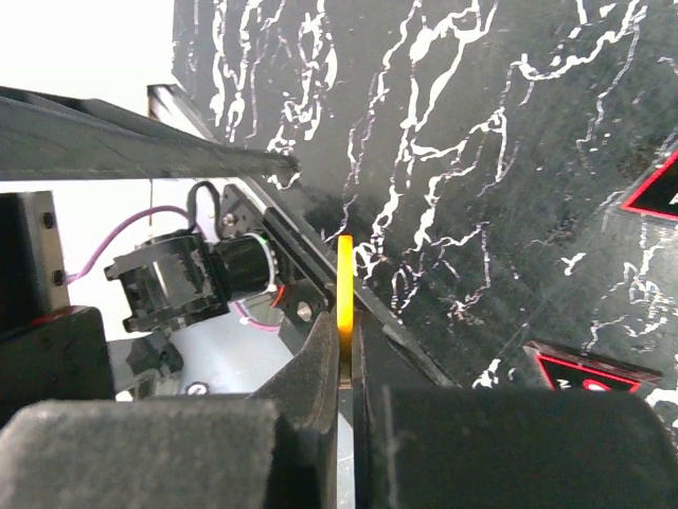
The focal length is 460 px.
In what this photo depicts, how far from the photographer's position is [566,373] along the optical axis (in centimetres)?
25.7

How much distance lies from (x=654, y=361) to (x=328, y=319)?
19.2 centimetres

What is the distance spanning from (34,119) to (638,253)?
0.25m

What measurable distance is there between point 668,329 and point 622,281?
0.03 meters

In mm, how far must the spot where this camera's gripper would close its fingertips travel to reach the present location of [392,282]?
213

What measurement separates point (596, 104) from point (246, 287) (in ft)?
1.09

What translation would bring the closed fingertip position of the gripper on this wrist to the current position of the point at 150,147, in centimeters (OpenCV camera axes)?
(-5.1, -4.8, -3.1)

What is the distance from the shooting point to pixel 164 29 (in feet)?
1.82

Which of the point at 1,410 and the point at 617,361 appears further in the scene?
the point at 617,361

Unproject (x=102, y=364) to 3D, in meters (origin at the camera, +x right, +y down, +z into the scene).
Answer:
(-0.088, 0.041, 0.172)

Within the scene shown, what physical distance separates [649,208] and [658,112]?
0.04 metres

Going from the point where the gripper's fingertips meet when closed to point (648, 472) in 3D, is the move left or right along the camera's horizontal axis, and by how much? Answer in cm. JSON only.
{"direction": "right", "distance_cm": 1.7}

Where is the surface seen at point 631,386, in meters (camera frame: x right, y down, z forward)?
(0.152, 0.069, 0.231)

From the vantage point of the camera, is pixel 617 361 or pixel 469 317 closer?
pixel 617 361

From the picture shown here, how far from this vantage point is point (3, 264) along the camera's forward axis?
0.481 ft

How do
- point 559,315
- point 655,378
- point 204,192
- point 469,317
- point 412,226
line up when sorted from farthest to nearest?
point 204,192
point 412,226
point 469,317
point 559,315
point 655,378

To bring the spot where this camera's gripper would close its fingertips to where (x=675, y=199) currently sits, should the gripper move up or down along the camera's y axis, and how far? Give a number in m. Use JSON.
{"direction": "up", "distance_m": 0.045}

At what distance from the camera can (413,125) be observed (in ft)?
1.00

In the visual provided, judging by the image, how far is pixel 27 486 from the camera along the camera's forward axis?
0.03 m

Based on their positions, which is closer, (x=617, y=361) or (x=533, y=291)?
(x=617, y=361)

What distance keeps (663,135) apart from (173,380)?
543 mm

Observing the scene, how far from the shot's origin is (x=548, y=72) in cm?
23.2

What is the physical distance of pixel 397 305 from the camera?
36.0 cm

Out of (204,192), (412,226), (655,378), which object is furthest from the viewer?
(204,192)

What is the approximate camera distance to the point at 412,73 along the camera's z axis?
0.30 m

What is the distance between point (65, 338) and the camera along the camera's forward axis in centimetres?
15.6

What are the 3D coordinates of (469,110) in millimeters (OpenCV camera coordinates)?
(78, -86, 271)
